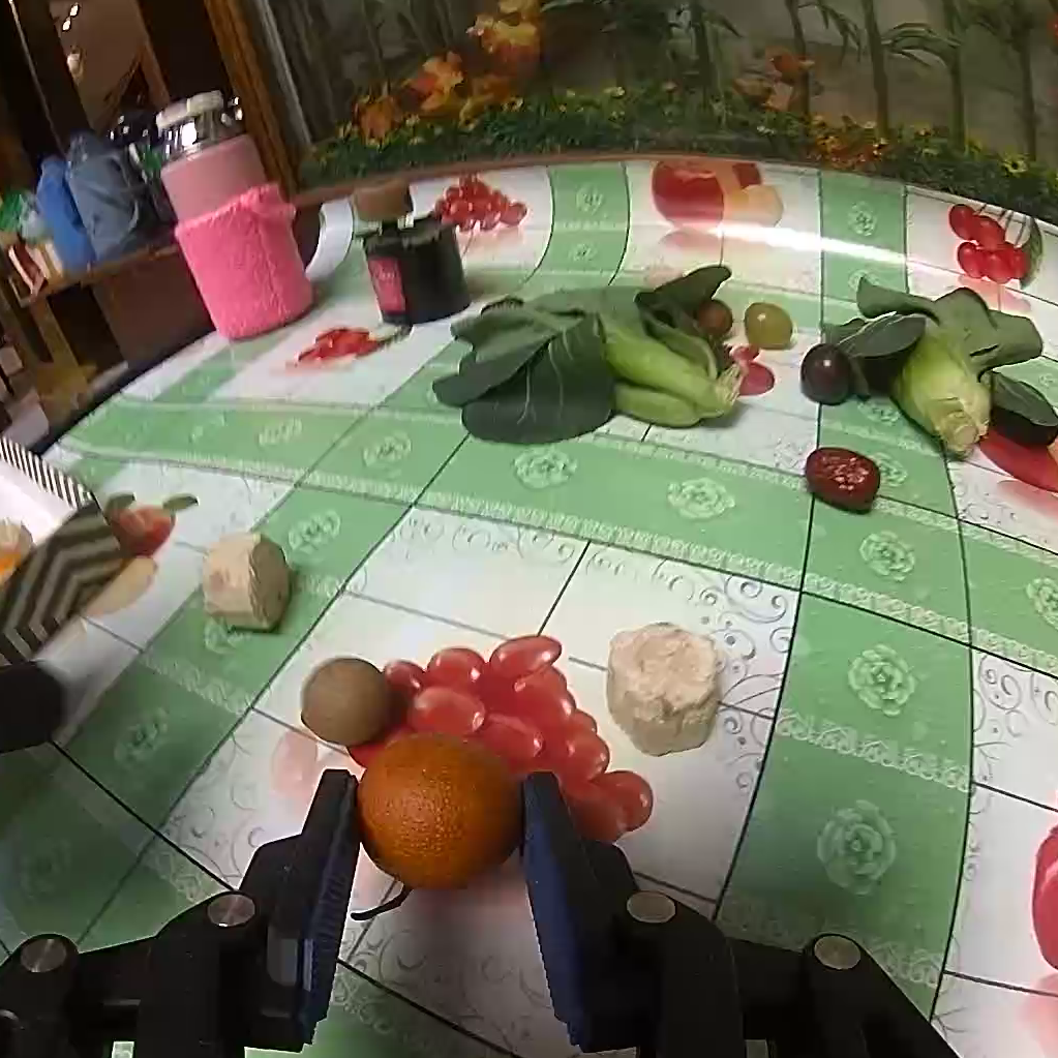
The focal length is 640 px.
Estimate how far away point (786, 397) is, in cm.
23.1
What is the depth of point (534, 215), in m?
0.40
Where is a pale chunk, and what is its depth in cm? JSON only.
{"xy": [662, 690], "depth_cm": 13.3}
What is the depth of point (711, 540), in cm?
18.3
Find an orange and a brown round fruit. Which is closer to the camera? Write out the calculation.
Orange: pixel (440, 811), depth ~ 10.1 cm
Brown round fruit: pixel (346, 702), depth ~ 15.2 cm
Comparison: 10.1 < 15.2
Answer: orange
